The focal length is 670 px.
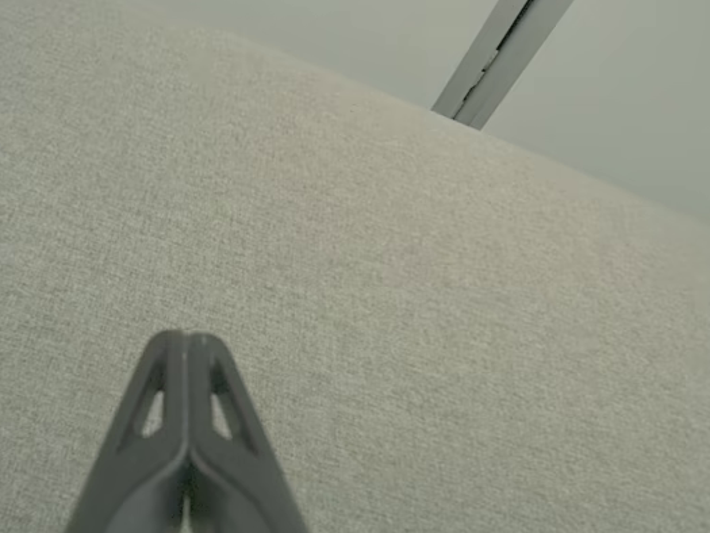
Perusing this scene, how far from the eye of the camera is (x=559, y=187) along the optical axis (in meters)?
0.517

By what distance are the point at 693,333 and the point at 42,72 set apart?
379mm

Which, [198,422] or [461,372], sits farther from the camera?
[461,372]

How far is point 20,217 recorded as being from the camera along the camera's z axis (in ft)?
0.777

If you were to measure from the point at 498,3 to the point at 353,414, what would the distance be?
2.444 ft

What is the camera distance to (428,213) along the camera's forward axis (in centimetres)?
38.5

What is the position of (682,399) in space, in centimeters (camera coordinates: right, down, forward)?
(15.2, 6.5, 36.1)

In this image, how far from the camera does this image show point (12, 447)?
17.7 cm

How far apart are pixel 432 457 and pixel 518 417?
0.054 meters

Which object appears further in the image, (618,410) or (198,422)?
(618,410)

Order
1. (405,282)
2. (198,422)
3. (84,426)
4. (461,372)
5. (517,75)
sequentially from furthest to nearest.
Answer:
(517,75), (405,282), (461,372), (84,426), (198,422)

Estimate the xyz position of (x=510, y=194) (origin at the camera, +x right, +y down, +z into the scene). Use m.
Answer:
(0.093, -0.044, 0.461)

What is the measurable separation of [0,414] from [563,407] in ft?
0.765

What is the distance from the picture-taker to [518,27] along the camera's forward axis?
903 millimetres

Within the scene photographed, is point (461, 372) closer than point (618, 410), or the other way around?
point (461, 372)

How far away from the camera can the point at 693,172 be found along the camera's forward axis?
3.390ft

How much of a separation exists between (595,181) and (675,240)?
7.3 centimetres

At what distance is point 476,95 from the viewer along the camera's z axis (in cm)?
94.8

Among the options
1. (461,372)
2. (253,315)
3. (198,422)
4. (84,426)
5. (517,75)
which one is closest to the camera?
(198,422)

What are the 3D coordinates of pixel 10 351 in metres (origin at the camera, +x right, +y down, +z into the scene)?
(-0.110, 0.027, 0.196)

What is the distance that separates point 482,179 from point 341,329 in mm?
214

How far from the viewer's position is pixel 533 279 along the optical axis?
0.381 m

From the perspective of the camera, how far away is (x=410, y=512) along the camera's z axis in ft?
0.772
